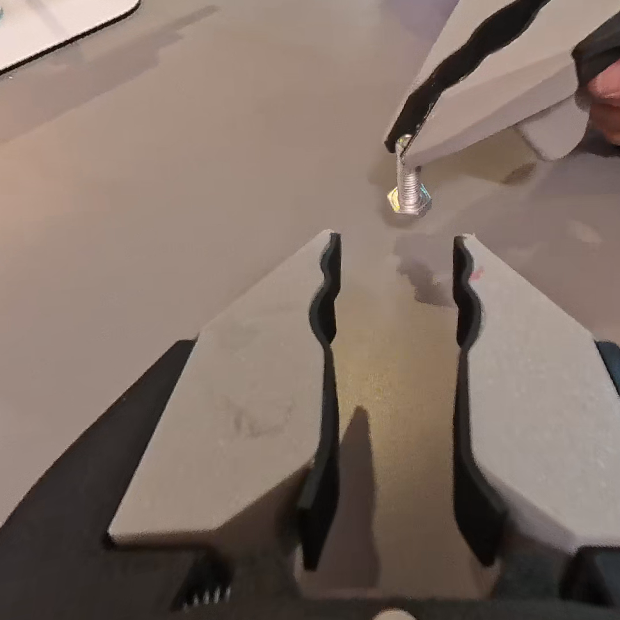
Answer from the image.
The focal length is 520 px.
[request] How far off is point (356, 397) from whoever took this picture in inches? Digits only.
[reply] 7.5
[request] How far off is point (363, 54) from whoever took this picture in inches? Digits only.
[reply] 12.4
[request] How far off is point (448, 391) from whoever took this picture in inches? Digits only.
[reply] 7.3
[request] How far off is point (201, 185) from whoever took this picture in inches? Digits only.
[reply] 10.4
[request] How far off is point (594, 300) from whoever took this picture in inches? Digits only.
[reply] 7.7
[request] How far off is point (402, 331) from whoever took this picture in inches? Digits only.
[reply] 7.9
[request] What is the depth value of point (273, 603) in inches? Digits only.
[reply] 2.2
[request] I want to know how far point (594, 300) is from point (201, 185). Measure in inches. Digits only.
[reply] 7.5
